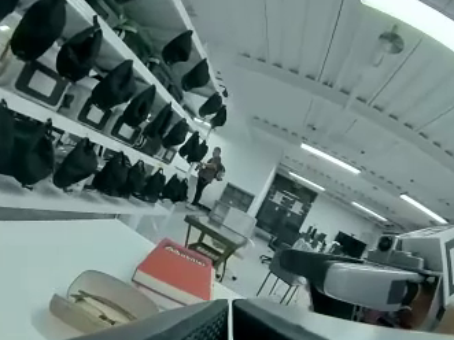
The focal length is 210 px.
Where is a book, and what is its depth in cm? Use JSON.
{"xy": [177, 269], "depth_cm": 48.4}
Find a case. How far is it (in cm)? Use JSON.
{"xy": [102, 300], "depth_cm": 29.6}
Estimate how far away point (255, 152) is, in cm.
435.2
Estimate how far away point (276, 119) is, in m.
3.987
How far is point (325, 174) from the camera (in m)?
4.219
